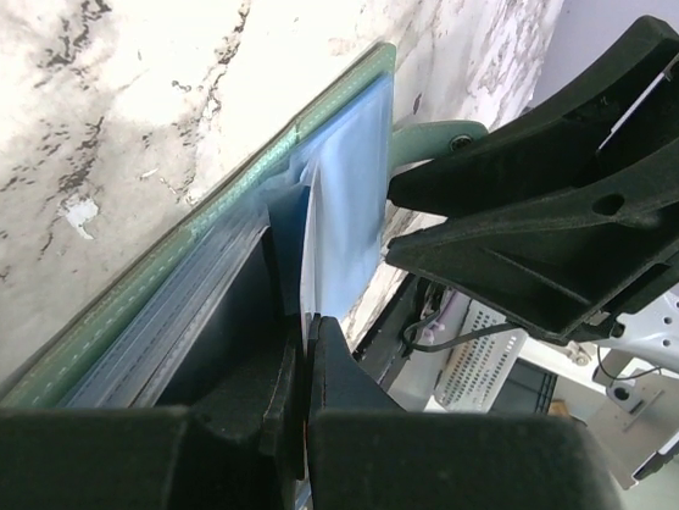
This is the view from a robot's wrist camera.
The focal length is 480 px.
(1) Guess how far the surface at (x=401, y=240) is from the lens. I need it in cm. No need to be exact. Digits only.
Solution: 19
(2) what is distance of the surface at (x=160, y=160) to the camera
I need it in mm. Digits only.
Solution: 93
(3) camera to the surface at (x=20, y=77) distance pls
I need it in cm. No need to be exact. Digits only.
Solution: 6
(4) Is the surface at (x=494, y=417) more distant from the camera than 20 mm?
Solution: yes
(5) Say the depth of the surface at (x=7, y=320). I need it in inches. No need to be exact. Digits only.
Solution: 3
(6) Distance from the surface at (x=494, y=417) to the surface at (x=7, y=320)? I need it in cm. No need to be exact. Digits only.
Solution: 8
